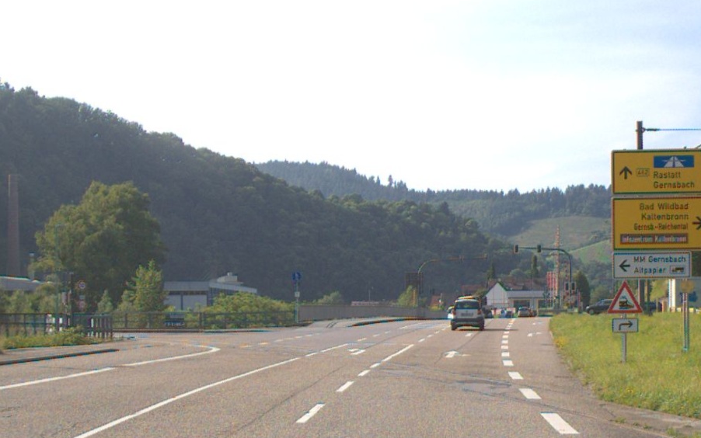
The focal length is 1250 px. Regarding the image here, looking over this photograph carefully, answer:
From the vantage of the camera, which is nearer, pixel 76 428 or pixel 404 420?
pixel 76 428

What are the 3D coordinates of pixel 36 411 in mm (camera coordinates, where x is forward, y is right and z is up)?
(16027, -3977, -2324)

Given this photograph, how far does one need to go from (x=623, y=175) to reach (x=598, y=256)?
190 cm

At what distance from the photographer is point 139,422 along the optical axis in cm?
1481

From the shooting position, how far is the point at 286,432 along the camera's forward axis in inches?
543

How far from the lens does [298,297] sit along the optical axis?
77270 millimetres

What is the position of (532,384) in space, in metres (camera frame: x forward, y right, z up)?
(22.51, 3.30, -2.85)

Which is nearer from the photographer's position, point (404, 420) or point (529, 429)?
point (529, 429)

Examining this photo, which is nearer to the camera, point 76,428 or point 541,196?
point 76,428

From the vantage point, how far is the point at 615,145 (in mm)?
28928

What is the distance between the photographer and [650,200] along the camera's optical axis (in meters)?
28.7

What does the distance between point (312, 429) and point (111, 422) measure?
93.1 inches

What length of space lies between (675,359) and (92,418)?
12.0 meters

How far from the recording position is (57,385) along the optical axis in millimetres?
20265

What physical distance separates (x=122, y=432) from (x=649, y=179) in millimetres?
18069

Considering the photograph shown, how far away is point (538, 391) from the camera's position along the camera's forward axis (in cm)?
2089

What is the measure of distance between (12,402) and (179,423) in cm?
370

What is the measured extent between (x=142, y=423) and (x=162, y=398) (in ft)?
12.3

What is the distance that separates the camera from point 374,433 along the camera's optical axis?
13.8 metres

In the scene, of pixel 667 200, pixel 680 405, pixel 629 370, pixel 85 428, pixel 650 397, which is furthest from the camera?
pixel 667 200

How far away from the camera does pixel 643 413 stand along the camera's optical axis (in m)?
16.6

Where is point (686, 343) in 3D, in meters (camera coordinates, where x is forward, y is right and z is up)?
(25.98, 7.07, -2.49)

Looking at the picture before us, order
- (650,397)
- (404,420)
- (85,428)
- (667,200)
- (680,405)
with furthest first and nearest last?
(667,200) > (650,397) > (680,405) > (404,420) > (85,428)
